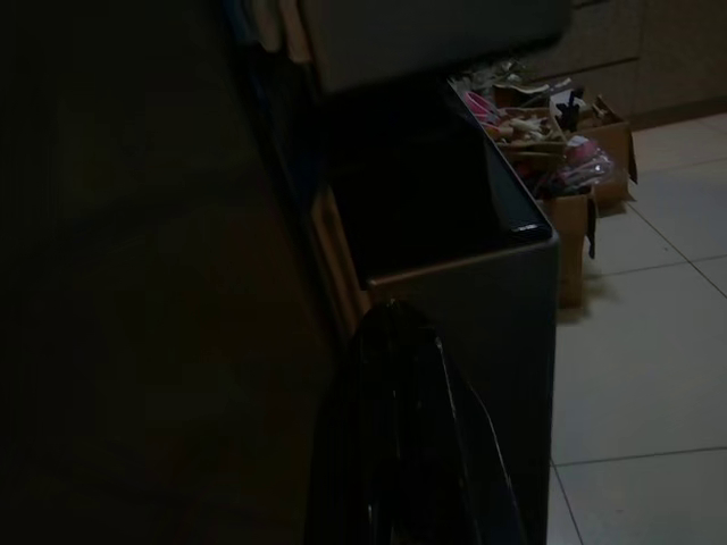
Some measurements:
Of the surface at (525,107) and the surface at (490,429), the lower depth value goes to the surface at (490,429).
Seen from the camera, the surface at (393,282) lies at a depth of 11.4 cm.
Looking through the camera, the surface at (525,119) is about 96.2 cm away.
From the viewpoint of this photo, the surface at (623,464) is 75.2 cm away.
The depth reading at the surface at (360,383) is 7.7 cm.
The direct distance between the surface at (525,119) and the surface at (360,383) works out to 100.4 cm.
